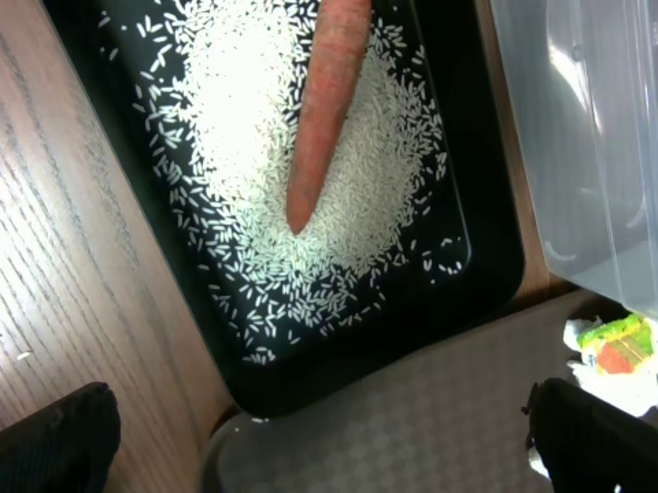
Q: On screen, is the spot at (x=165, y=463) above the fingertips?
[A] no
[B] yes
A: [A] no
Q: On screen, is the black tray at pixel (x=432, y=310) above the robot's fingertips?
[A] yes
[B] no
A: [A] yes
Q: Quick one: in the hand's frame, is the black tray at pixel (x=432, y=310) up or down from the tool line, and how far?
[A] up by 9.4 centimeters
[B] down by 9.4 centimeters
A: [B] down by 9.4 centimeters
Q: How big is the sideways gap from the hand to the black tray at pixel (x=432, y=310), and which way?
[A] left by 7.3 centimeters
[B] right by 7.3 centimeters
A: [B] right by 7.3 centimeters
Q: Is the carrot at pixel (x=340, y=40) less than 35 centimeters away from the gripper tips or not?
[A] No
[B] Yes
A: [B] Yes
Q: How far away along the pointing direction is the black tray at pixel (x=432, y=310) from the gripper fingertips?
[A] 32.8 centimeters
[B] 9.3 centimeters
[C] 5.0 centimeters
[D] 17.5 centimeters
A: [D] 17.5 centimeters
